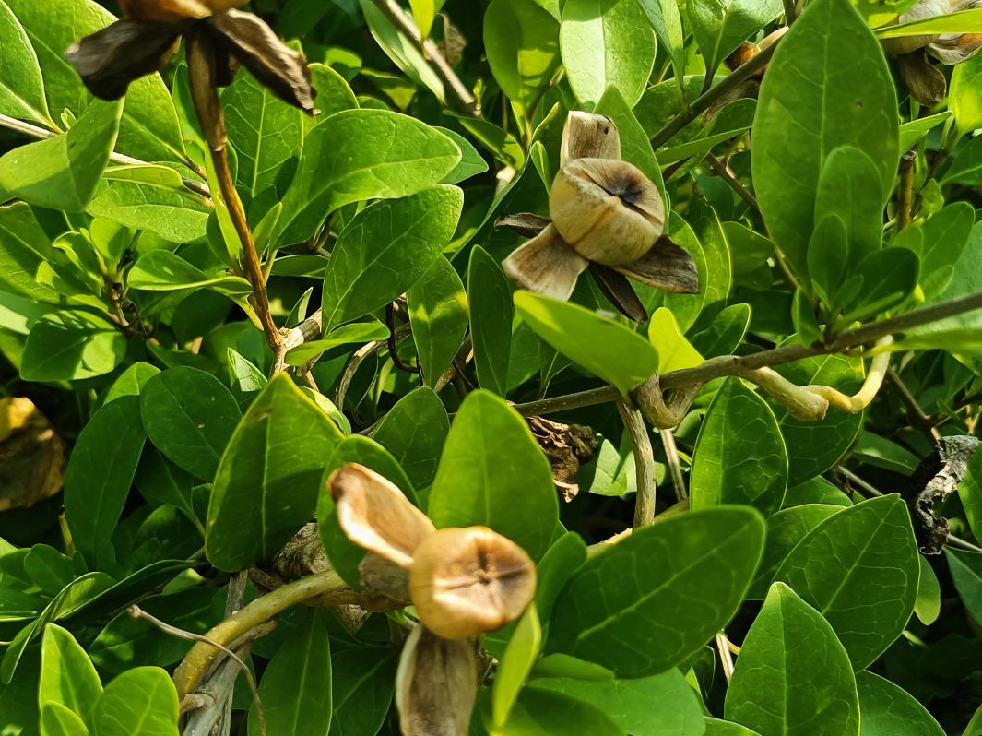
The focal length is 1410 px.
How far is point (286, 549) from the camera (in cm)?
29.4
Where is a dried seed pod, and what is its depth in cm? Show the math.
Pixel: (470, 581)
Endpoints: (410, 588), (537, 574)
Size in pixels = √((537 − 410)² + (588 − 574)²) = 128 px
Physical size ≈ 2.0 cm
Depth = focal length × physical size ÷ size in pixels = 1410 × 2.0 ÷ 128 = 22.0 cm
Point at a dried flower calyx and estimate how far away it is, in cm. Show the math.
Pixel: (433, 558)
Endpoints: (329, 488), (521, 613)
Size in pixels = √((521 − 329)² + (613 − 488)²) = 229 px
Physical size ≈ 3.7 cm
Depth = focal length × physical size ÷ size in pixels = 1410 × 3.7 ÷ 229 = 22.8 cm
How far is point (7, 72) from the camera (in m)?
0.316
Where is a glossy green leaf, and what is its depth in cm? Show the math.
Pixel: (819, 117)
Endpoints: (789, 265), (848, 2)
Size in pixels = √((848 − 789)² + (265 − 2)²) = 270 px
Physical size ≈ 4.8 cm
Depth = focal length × physical size ÷ size in pixels = 1410 × 4.8 ÷ 270 = 25.1 cm
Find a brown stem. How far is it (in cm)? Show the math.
Pixel: (224, 180)
Endpoints: (192, 38), (278, 354)
Size in pixels = √((278 − 192)² + (354 − 38)²) = 327 px
Physical size ≈ 5.8 cm
Depth = focal length × physical size ÷ size in pixels = 1410 × 5.8 ÷ 327 = 25.0 cm
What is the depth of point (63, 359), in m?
0.381
